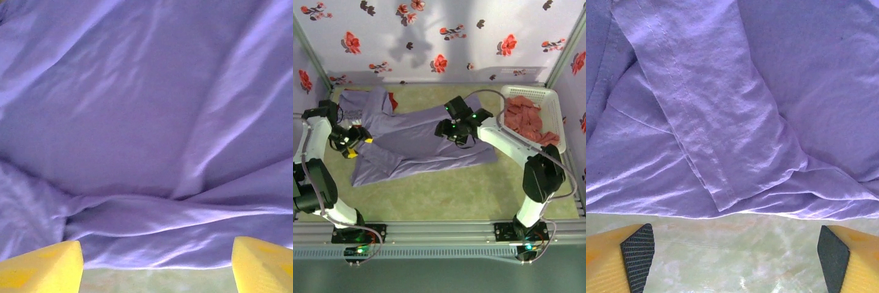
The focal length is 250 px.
1. What's the remaining forward stroke to the cloth ridge near (157, 216) (millimeters)? Format: JSON
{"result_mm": 116}
2. Sideways, where's the cloth ridge near (157, 216) compared to the fingertips (millimeters)? Format: JSON Positive means right.
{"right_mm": 3}
